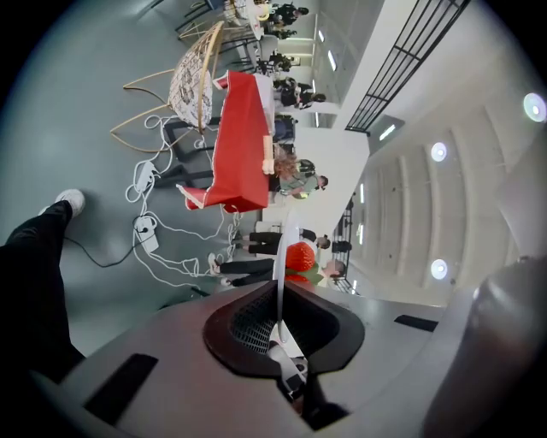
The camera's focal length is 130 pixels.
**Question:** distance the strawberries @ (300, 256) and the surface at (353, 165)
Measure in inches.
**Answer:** approx 172.7 in

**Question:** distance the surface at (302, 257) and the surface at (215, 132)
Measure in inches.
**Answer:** approx 67.4 in

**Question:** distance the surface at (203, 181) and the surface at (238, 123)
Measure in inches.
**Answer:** approx 33.1 in

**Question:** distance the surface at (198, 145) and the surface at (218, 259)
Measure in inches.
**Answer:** approx 52.3 in

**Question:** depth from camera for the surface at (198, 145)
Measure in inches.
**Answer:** 41.5 in, roughly.

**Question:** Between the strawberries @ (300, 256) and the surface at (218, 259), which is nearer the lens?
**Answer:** Pretty sure it's the strawberries @ (300, 256).

